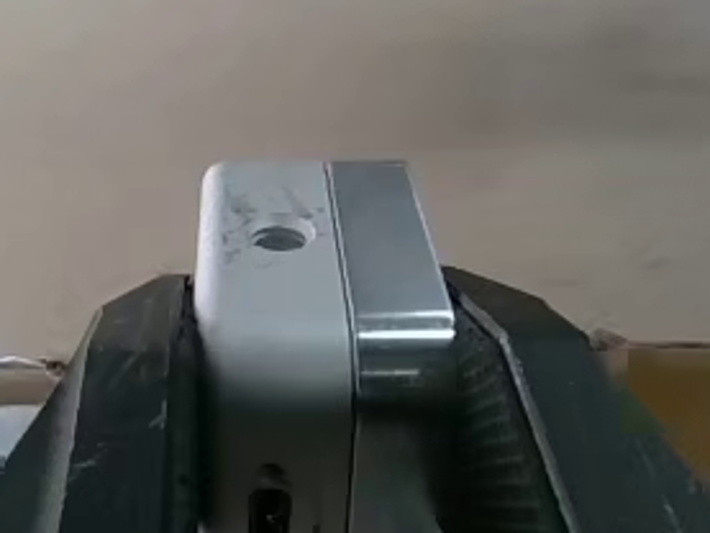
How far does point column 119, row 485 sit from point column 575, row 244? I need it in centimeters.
17.4 centimeters.
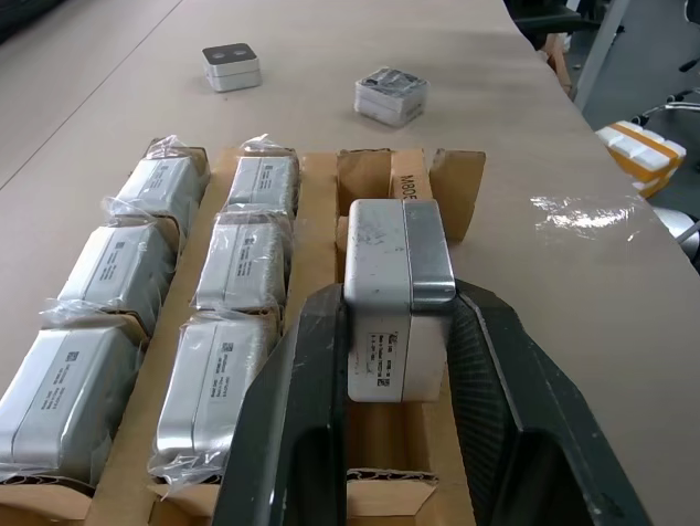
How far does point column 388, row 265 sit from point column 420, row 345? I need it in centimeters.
1.9 centimeters.
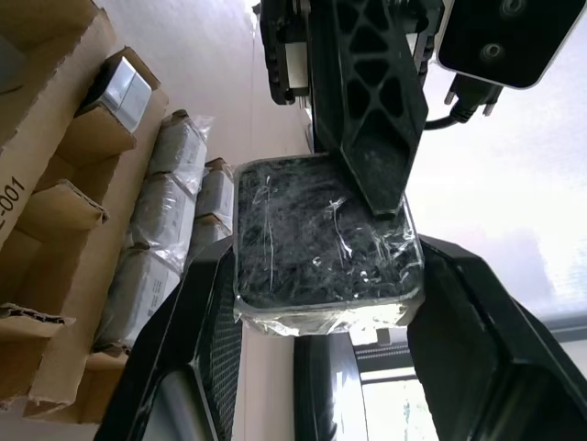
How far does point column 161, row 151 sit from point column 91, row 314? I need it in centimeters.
10.0 centimeters.
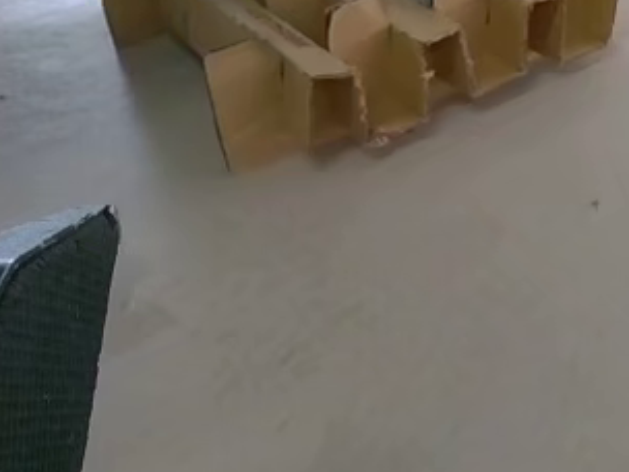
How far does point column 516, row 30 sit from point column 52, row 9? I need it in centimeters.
26.7 centimeters.
